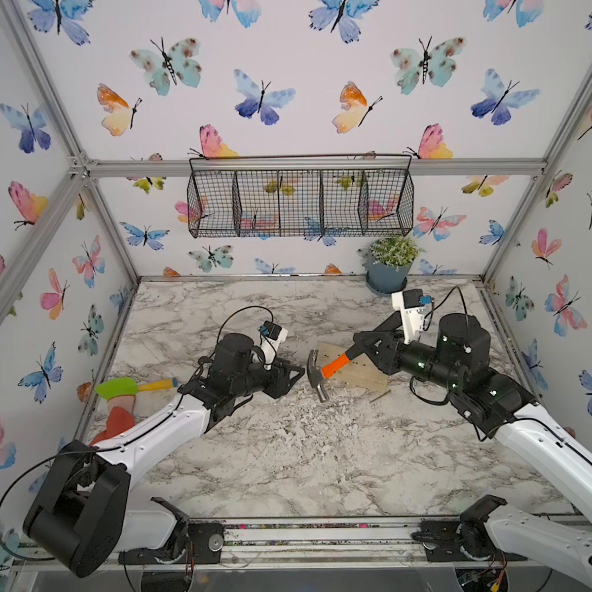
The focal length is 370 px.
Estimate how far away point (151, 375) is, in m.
1.009
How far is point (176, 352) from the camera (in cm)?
105.0
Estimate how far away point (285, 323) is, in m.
1.115
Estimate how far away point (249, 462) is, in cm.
86.2
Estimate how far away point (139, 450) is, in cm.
47.8
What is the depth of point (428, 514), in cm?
79.3
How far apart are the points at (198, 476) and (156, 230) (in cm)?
71.7
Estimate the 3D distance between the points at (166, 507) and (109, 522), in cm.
25.1
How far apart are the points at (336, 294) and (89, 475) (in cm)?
87.3
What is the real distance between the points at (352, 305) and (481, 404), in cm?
66.9
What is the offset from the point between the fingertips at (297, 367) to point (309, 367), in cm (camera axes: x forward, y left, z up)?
-5.3, -2.5, 0.8
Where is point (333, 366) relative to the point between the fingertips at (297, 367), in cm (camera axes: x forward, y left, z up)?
-9.4, -7.2, 1.5
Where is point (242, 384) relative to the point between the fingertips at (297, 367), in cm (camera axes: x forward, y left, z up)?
-13.3, 10.5, -1.2
